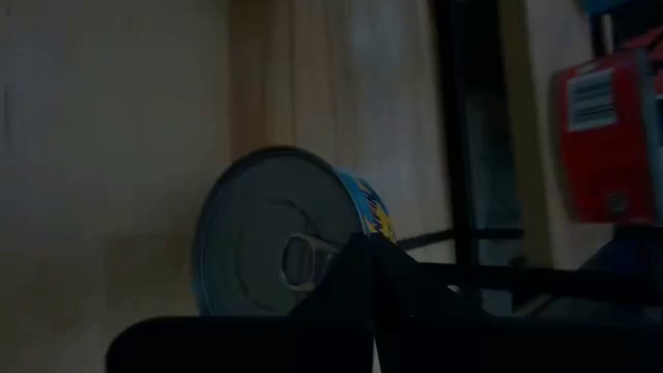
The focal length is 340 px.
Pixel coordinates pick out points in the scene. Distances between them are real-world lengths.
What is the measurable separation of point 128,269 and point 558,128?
0.699 feet

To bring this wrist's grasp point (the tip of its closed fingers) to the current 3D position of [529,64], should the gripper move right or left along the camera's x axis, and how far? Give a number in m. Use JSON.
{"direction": "right", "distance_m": 0.077}

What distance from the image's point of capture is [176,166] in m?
0.179

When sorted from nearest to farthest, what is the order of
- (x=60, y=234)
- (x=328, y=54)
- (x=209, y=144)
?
(x=60, y=234), (x=209, y=144), (x=328, y=54)

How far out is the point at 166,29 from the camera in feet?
0.595

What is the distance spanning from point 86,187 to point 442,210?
0.333 metres

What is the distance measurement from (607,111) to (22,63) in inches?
9.77

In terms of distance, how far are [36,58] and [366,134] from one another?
220 millimetres

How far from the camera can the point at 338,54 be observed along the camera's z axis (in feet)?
0.916

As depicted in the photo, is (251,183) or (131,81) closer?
(251,183)

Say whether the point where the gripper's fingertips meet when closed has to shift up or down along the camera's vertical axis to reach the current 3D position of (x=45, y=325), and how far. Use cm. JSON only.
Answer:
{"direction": "down", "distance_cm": 3.8}

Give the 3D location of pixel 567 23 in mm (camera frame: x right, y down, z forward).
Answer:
(155, -109, 221)

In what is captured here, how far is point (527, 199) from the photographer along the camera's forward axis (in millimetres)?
149

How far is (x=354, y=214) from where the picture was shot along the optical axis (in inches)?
4.49

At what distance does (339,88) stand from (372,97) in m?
0.044

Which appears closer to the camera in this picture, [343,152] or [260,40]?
[260,40]

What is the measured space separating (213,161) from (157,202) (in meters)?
0.039

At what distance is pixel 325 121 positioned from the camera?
262mm

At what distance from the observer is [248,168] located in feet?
0.431

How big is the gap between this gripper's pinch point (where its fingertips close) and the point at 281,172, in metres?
0.042

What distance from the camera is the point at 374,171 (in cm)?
30.0

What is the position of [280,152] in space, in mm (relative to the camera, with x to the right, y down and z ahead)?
(-20, -13, 127)

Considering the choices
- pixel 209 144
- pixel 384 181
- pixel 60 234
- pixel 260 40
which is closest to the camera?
pixel 60 234

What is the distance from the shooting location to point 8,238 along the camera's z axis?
131 millimetres

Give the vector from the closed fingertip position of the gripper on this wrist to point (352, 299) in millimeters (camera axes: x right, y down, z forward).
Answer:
(-7, 3, -46)

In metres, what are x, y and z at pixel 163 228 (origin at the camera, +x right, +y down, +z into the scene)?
(-0.088, 0.021, 0.171)
